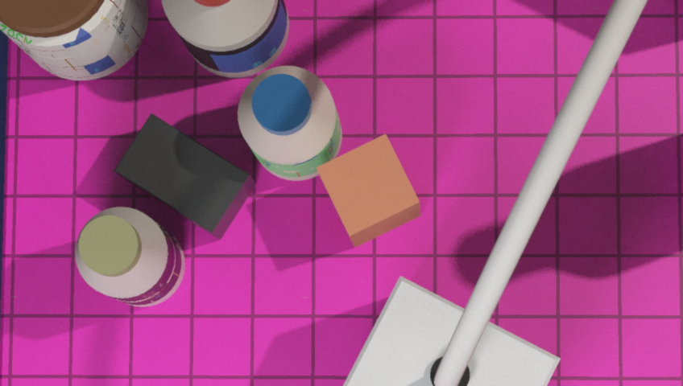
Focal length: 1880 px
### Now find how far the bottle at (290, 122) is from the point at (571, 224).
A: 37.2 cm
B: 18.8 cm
B

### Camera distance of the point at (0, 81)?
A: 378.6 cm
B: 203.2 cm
B

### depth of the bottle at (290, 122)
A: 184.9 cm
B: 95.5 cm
B

